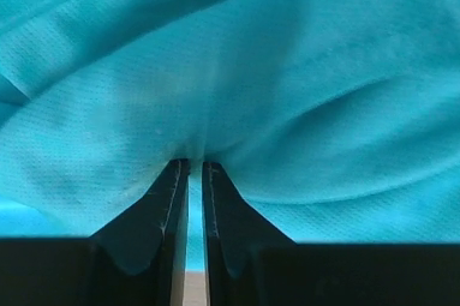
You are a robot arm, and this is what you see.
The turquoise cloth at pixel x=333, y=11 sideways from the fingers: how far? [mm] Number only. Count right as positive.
37
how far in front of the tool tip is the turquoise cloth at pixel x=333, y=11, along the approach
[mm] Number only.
17
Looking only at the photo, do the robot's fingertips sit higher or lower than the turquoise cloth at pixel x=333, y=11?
lower
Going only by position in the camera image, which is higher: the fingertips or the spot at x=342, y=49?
the spot at x=342, y=49
